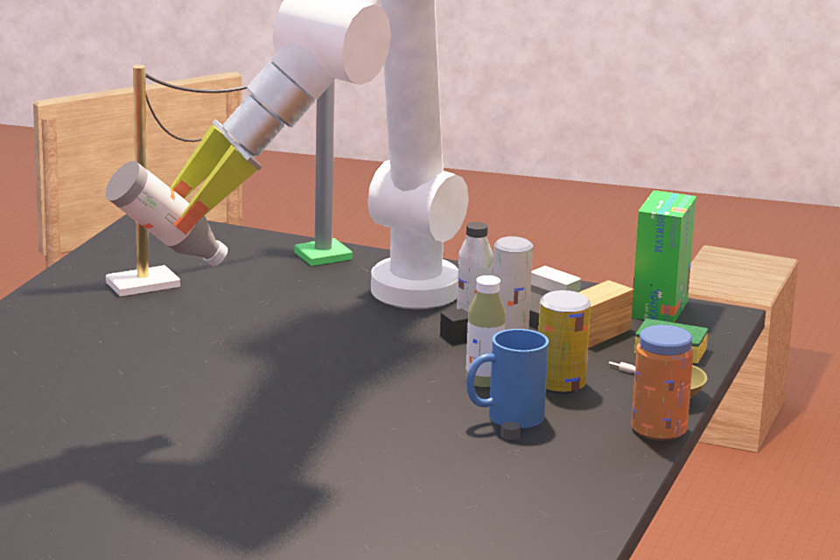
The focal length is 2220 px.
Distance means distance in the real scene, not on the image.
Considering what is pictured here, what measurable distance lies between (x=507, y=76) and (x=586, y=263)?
2.533 ft

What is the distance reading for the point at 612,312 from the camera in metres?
3.070

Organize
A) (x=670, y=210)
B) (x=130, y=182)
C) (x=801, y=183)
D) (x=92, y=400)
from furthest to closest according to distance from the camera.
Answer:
(x=801, y=183), (x=670, y=210), (x=92, y=400), (x=130, y=182)

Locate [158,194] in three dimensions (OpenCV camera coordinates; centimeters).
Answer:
(-31.4, -10.3, 267.0)

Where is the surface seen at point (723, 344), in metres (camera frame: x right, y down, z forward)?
(0.420, 0.089, 3.076)

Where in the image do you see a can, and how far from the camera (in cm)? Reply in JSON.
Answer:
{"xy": [514, 279], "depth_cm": 303.5}

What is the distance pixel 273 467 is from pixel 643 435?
470 mm

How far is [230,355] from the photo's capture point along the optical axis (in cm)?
299.0

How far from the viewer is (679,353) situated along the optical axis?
2743 millimetres

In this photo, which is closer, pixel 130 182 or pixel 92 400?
pixel 130 182

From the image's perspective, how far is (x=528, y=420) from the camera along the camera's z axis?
2807 millimetres

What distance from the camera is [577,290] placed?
323.5 centimetres

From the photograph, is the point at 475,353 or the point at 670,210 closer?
the point at 475,353

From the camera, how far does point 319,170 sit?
3.275m

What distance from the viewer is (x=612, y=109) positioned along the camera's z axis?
20.363ft

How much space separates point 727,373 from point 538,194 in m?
3.221

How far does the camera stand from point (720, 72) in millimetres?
6101

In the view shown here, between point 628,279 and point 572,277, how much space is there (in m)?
2.398

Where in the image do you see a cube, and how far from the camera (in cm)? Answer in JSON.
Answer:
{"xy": [454, 325], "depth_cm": 304.0}
